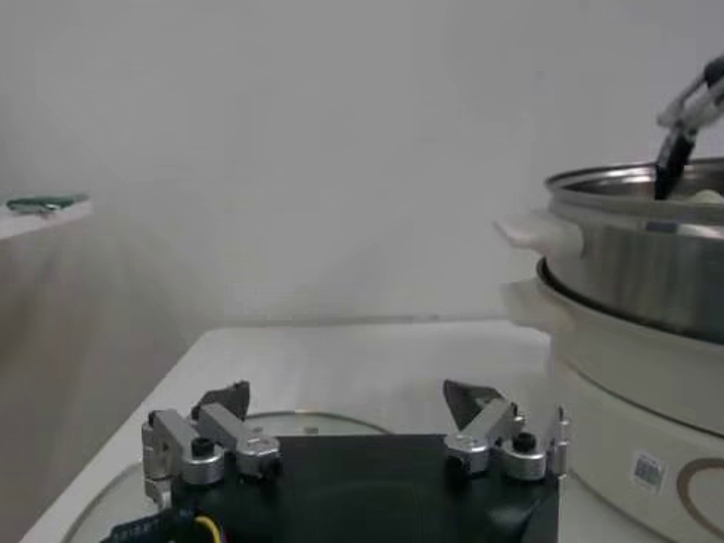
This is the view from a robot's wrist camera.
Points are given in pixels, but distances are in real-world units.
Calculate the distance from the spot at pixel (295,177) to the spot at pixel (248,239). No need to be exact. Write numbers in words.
Eleven centimetres

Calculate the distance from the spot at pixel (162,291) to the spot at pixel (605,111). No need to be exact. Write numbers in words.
Sixty-five centimetres

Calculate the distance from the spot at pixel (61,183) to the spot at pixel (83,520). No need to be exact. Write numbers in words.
Fifty-one centimetres

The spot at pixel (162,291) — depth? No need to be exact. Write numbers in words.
Seventy-two centimetres

